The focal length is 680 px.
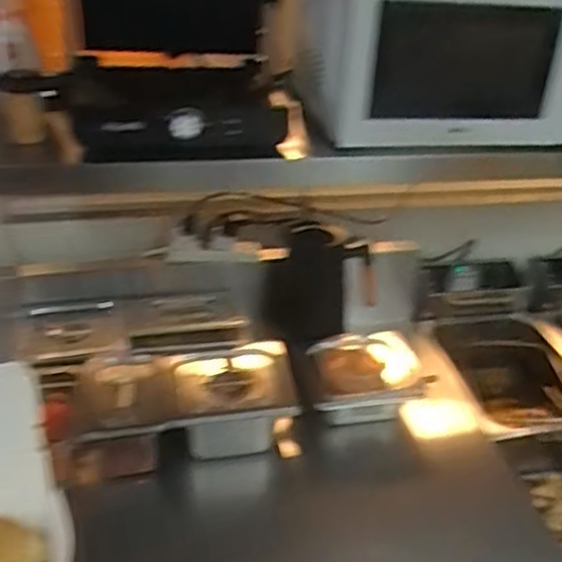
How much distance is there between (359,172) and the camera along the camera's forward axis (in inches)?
38.93

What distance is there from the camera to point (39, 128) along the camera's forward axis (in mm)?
913

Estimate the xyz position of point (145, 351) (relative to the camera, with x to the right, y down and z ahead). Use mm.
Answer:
(-199, 104, 1025)

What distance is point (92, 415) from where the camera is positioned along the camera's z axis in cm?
98.9

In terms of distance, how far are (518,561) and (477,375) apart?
15.11 inches

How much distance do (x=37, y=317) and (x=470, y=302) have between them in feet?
2.594

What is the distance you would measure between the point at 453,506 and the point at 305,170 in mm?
554

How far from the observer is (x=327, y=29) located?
905 millimetres

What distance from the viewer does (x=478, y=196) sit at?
4.296 feet

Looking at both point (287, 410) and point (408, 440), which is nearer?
point (287, 410)

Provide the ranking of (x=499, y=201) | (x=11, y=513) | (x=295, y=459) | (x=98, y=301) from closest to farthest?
(x=11, y=513) < (x=295, y=459) < (x=98, y=301) < (x=499, y=201)

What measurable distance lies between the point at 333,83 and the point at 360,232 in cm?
33.1

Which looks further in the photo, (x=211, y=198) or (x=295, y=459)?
(x=211, y=198)

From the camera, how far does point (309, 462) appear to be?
3.343ft

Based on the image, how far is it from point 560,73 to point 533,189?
1.429 ft

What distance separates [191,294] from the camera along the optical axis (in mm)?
1188

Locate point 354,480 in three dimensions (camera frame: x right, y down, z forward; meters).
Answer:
(0.111, 0.298, 1.025)

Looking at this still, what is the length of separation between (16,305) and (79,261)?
121mm

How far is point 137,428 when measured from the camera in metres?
0.901

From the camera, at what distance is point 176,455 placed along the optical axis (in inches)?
39.43

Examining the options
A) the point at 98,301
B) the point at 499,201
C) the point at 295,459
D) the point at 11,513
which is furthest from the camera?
the point at 499,201

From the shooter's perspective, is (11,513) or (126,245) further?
(126,245)

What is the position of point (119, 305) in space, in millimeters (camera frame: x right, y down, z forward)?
(-271, 40, 1163)
